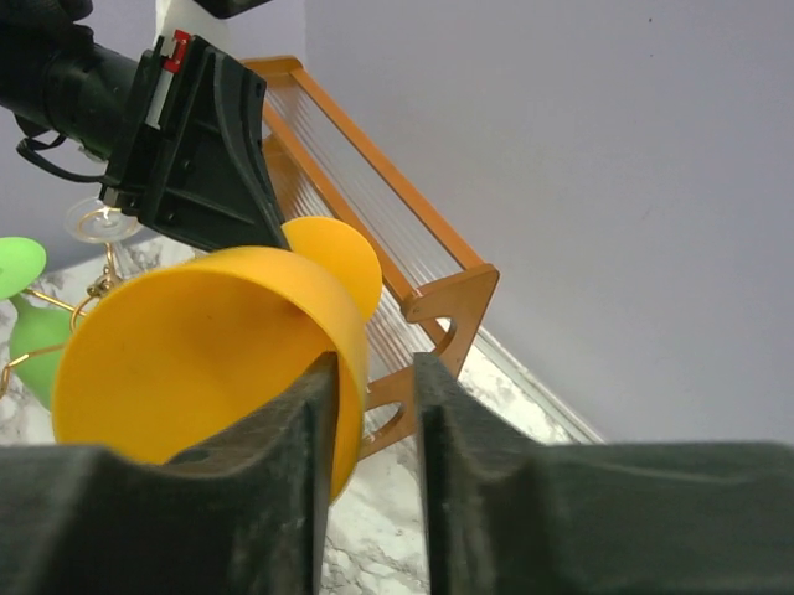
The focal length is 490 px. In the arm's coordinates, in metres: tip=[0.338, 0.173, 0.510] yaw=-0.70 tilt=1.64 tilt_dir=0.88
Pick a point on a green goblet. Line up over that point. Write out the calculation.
Green goblet: at (40, 329)
Going straight down, the gripper lands at: (377, 359)
Offset right in the image ≈ -0.269 m
Offset up in the image ≈ 0.188 m
Image right, in the arm's axes = (cos(yaw), sin(yaw)) = (cos(-0.70), sin(-0.70)) = (0.765, -0.644)
Image up, in the arm's axes = (-sin(yaw), cos(yaw)) = (0.644, 0.765)
Move = offset right × image right + offset up × image up = -0.269 × (0.765, -0.644) + 0.188 × (0.644, 0.765) = (-0.085, 0.317) m
New position = tip + move = (0.338, 0.173) + (-0.085, 0.317) = (0.253, 0.490) m
Length of the move = √((-0.085)² + 0.317²) = 0.328 m
Already lined up (within 0.02 m)? 0.328 ≥ 0.02, so no
